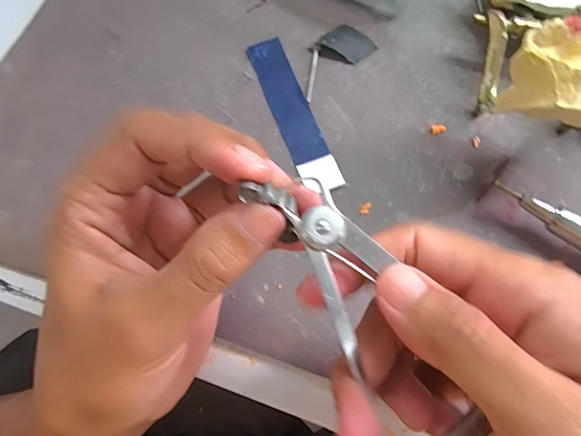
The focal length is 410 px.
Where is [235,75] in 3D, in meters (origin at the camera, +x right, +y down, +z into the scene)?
(-0.033, -0.084, 0.242)

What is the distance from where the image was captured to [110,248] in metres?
0.14

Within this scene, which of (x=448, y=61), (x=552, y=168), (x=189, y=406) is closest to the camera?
(x=552, y=168)

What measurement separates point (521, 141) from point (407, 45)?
8.8cm

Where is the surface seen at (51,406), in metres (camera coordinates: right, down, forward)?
(-0.078, 0.062, 0.134)

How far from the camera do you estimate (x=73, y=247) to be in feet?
0.46

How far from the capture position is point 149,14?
25.3cm

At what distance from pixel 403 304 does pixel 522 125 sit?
170 millimetres

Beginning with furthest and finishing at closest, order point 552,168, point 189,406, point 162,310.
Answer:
point 189,406 → point 552,168 → point 162,310

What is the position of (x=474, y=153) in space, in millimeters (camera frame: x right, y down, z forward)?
(102, -36, 227)

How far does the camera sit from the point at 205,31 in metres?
0.25

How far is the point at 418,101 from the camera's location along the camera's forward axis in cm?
23.7

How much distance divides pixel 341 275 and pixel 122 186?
0.08m

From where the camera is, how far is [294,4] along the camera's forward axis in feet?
0.86

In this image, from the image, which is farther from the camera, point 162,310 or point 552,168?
point 552,168

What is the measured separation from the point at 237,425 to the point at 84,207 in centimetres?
36.4

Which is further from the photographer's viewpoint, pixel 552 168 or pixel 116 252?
pixel 552 168

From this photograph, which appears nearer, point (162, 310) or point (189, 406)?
point (162, 310)

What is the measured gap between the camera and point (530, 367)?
0.10 meters

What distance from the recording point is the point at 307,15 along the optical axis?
26.1 cm

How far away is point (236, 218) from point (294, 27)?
176 millimetres

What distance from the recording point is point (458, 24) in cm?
25.6

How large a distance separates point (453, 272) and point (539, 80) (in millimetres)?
99
